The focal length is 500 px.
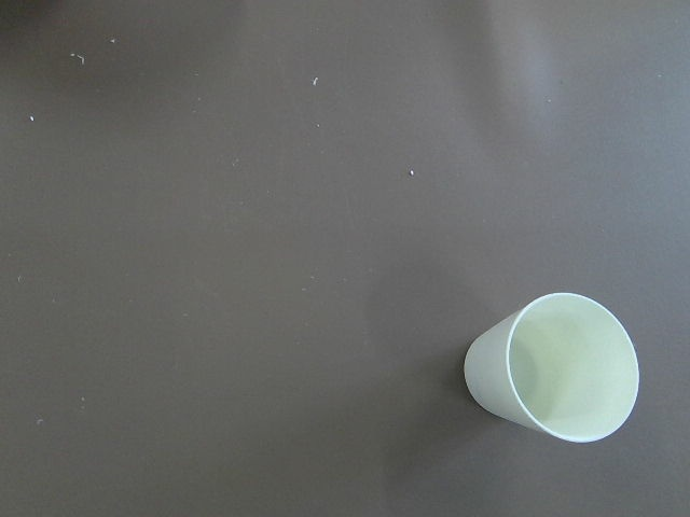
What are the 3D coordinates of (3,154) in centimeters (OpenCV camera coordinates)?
(-22.2, -7.0, 32.5)

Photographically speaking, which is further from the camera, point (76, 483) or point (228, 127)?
point (228, 127)

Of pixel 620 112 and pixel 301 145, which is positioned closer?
pixel 301 145

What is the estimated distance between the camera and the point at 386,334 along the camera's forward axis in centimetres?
33.5

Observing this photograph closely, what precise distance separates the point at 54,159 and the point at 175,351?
0.497ft

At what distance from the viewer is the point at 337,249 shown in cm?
34.5

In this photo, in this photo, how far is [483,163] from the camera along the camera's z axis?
1.254 feet

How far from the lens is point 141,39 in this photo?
36.3 cm

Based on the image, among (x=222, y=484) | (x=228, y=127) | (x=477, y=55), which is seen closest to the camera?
(x=222, y=484)

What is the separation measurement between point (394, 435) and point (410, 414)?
0.056 feet

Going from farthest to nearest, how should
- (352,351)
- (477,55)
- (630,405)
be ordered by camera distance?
1. (477,55)
2. (352,351)
3. (630,405)

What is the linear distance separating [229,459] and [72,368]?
4.24 inches

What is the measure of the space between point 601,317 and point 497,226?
0.365ft

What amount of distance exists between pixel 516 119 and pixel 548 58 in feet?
0.227

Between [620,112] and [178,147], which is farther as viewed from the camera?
[620,112]

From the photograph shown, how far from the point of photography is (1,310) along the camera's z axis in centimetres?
30.0

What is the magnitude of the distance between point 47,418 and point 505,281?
305 mm

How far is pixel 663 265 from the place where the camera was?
0.385 metres

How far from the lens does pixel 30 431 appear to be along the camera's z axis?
286 millimetres

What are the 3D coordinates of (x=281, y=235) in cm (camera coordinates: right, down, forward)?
(-4.3, -1.8, 34.1)

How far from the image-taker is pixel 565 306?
28.7 centimetres

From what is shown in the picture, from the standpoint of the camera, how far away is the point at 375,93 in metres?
0.383

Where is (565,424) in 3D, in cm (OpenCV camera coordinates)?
(12.7, 9.4, 28.8)
